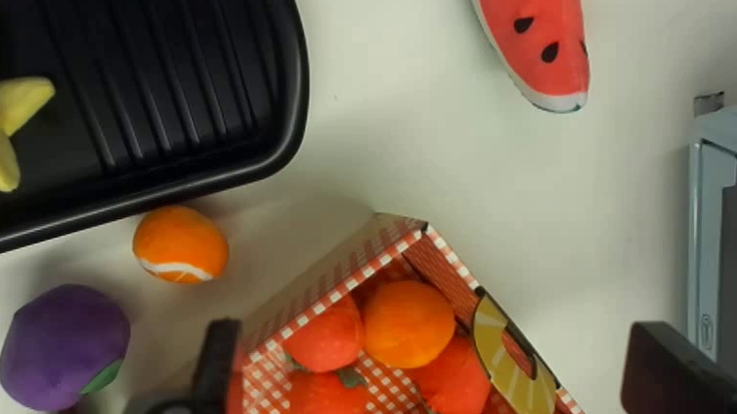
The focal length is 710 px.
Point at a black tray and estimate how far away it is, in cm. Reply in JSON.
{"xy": [184, 48], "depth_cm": 39.9}
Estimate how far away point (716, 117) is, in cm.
40.9
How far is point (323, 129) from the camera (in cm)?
43.0
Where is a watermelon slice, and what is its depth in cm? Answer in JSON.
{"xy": [531, 0], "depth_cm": 36.7}
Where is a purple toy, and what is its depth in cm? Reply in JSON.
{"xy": [63, 346], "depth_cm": 40.6}
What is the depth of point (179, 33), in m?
0.395
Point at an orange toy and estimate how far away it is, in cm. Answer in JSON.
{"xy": [408, 324], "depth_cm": 43.0}
